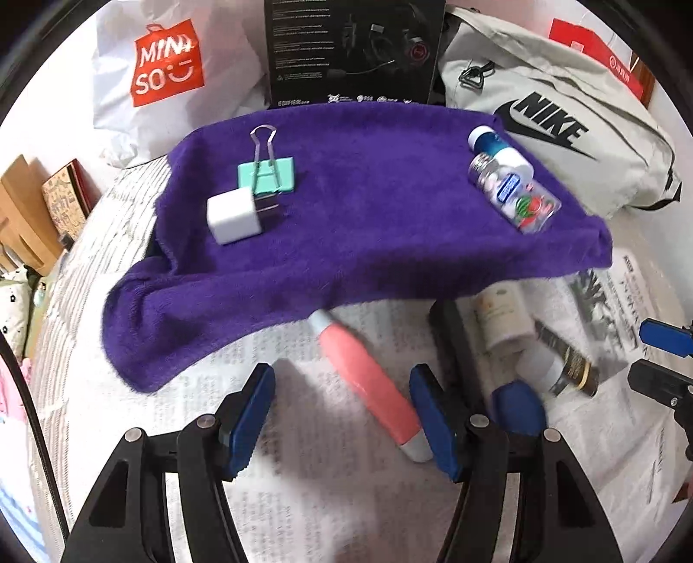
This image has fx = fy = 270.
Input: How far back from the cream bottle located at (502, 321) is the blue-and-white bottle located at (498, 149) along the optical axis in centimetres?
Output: 7.6
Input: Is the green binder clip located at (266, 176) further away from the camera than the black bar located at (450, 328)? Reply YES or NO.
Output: YES
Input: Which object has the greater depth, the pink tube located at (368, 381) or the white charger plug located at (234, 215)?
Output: white charger plug
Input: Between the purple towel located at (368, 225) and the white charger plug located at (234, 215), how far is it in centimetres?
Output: 8.3
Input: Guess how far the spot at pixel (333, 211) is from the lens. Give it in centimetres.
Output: 17.0
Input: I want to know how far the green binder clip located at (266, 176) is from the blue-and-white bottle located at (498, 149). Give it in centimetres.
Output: 20.8
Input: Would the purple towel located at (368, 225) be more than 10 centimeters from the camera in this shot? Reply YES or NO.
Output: YES
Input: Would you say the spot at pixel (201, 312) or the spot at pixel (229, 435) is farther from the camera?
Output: spot at pixel (201, 312)
